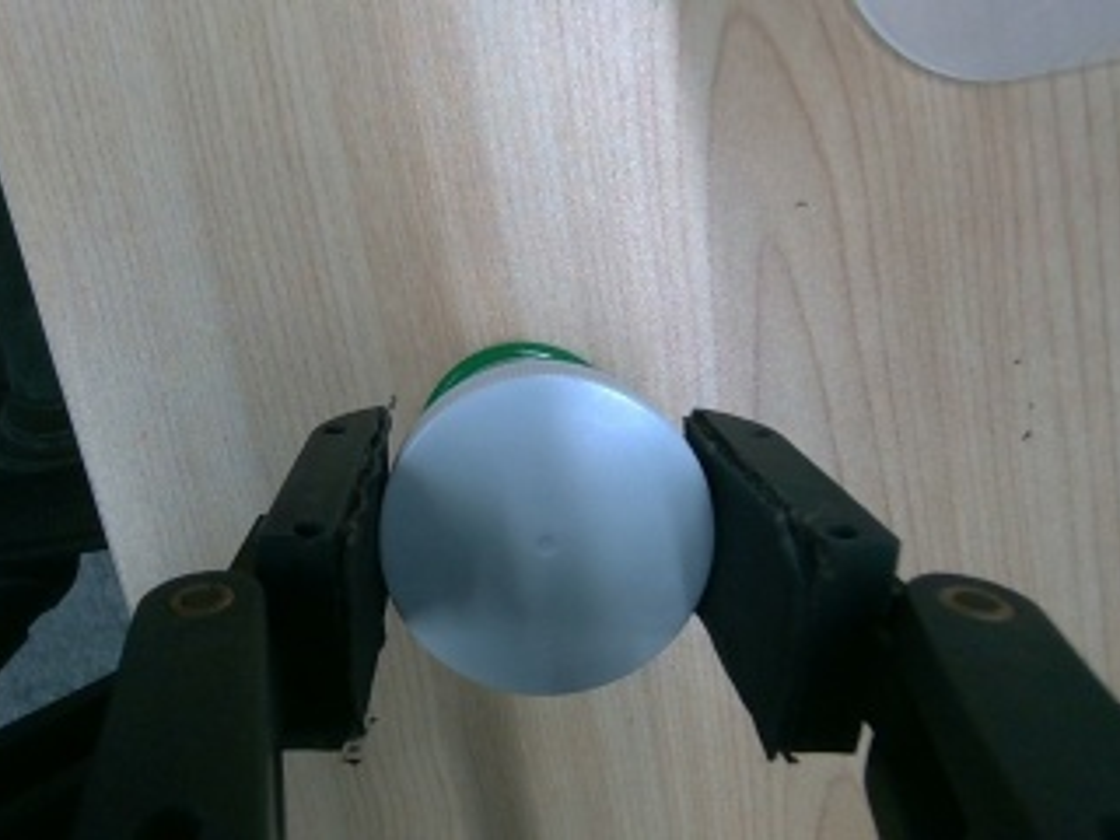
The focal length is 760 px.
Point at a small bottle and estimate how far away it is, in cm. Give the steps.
Location: (547, 519)
Edges: (405, 450), (690, 614)
Size in pixels = √((690 - 405)² + (614 - 450)²) = 329 px
Physical size ≈ 3.7 cm
Distance = focal length · physical size / size in pixels = 760 · 3.7 / 329 = 8.5 cm
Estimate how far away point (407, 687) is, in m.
0.153
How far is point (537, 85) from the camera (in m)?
0.132
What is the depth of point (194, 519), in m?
0.147
